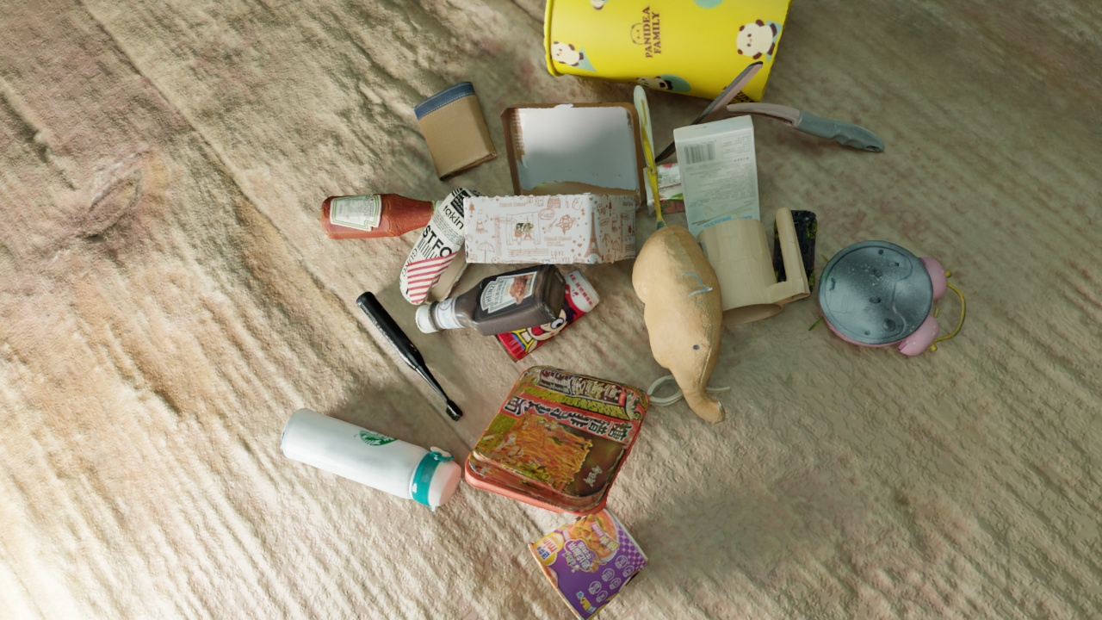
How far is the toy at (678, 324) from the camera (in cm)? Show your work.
Opposite edges: (659, 227), (714, 423)
Physical size across the view ≈ 22.4 cm
Size in pixels = √((714 − 659)² + (423 − 227)²) = 204 px
Focal length ≈ 790 px
Depth = focal length × physical size ÷ size in pixels = 790 × 22.4 ÷ 204 = 86.7 cm
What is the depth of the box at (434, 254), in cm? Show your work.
Opposite edges: (473, 190), (414, 304)
Physical size across the view ≈ 16.4 cm
Size in pixels = √((473 − 414)² + (304 − 190)²) = 128 px
Depth = focal length × physical size ÷ size in pixels = 790 × 16.4 ÷ 128 = 101.2 cm
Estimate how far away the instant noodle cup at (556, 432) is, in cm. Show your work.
Opposite edges: (494, 415), (625, 460)
Physical size across the view ≈ 15.6 cm
Size in pixels = √((625 − 494)² + (460 − 415)²) = 139 px
Depth = focal length × physical size ÷ size in pixels = 790 × 15.6 ÷ 139 = 88.7 cm
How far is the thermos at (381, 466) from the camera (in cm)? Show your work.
Opposite edges: (285, 425), (458, 488)
Physical size across the view ≈ 22.7 cm
Size in pixels = √((458 − 285)² + (488 − 425)²) = 184 px
Depth = focal length × physical size ÷ size in pixels = 790 × 22.7 ÷ 184 = 97.5 cm
